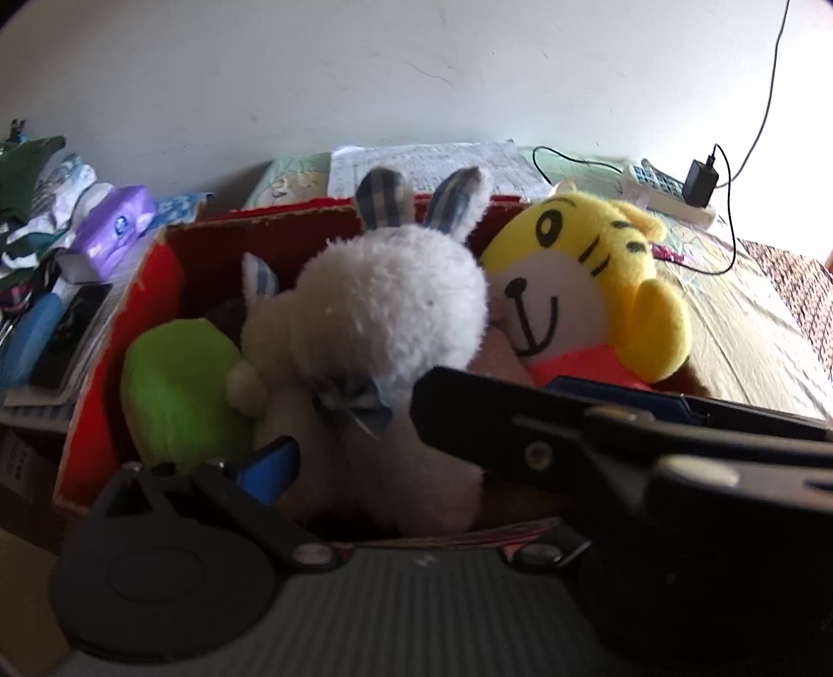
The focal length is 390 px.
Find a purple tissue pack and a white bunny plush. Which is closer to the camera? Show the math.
Purple tissue pack: at (114, 224), depth ≈ 38.2 cm
White bunny plush: at (391, 304), depth ≈ 12.2 cm
Comparison: 12.2 < 38.2
Answer: white bunny plush
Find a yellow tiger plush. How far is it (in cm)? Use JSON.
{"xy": [571, 266], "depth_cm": 16.7}
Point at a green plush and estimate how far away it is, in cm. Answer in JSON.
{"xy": [180, 419], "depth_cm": 14.5}
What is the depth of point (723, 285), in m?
0.41
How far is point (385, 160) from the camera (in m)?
0.52
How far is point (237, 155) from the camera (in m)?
0.55
